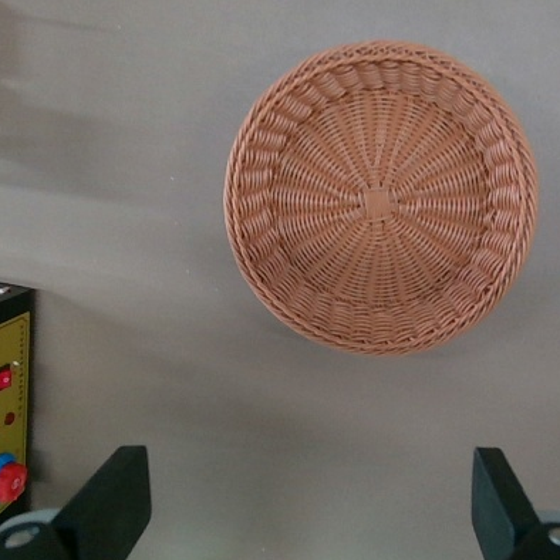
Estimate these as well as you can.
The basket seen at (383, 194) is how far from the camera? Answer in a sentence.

The basket seen at (383, 194) has a depth from the camera of 553 mm.

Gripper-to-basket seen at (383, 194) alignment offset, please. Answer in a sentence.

For the TCP to aim directly at the basket seen at (383, 194), the required in-plane correction is 41 mm to the right and 71 mm up.

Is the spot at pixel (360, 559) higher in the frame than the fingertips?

No.

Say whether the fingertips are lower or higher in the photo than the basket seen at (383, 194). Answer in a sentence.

The fingertips are lower in the photo.

